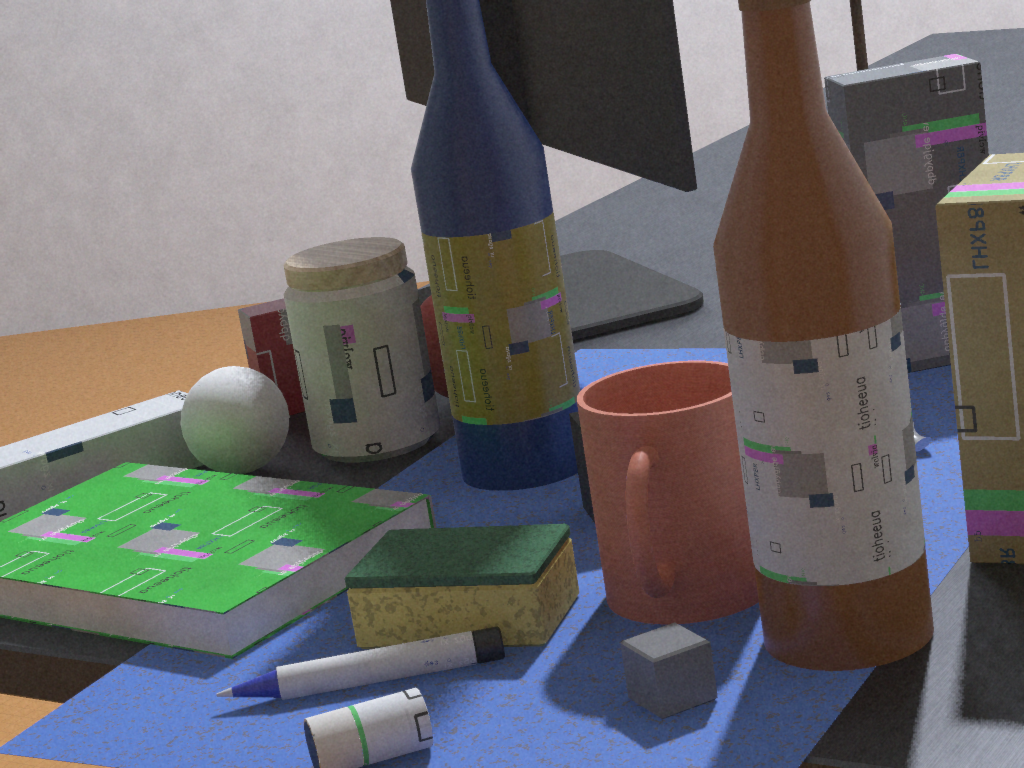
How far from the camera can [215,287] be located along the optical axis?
469.8 centimetres

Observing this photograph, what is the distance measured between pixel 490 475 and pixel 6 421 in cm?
300.4

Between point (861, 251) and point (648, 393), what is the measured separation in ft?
0.647

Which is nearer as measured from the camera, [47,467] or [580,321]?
[47,467]

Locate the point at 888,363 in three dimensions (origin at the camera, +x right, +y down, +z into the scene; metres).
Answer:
(0.158, -0.009, 0.898)

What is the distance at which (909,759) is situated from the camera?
84.1 cm

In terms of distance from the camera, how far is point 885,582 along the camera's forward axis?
91.7cm

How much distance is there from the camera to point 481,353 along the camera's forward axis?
47.16 inches

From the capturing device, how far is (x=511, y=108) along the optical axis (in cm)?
118.3

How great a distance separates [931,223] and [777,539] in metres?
0.429

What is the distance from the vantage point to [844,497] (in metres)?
0.903

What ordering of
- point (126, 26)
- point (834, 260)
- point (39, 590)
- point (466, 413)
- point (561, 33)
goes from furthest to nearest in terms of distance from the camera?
point (126, 26) > point (561, 33) > point (466, 413) > point (39, 590) > point (834, 260)

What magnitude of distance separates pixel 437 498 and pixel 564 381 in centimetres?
9.9

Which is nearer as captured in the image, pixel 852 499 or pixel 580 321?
pixel 852 499

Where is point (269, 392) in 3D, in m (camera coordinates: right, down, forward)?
(-0.148, 0.005, 1.306)

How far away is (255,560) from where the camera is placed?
3.609ft

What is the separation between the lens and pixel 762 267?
88.1cm
